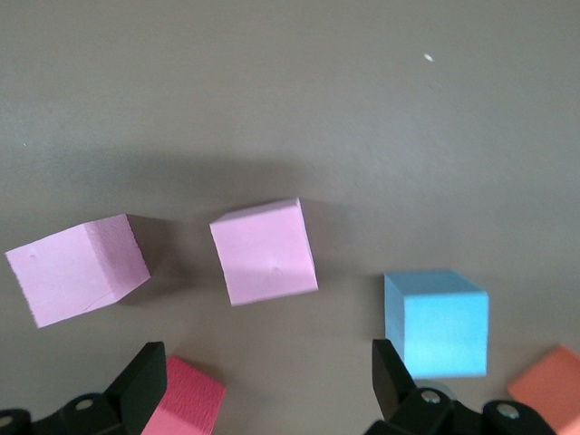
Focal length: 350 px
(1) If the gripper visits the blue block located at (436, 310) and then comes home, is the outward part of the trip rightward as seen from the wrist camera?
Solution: Yes
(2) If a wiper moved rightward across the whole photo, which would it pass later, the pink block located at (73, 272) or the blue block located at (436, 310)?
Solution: The blue block
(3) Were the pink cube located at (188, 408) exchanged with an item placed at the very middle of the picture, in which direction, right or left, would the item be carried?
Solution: Left
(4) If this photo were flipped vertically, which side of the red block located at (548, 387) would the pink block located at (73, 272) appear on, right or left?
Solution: Left
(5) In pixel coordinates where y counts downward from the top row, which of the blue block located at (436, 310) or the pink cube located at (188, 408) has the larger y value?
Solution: The pink cube
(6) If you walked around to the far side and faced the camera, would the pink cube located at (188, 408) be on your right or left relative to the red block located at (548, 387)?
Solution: Right
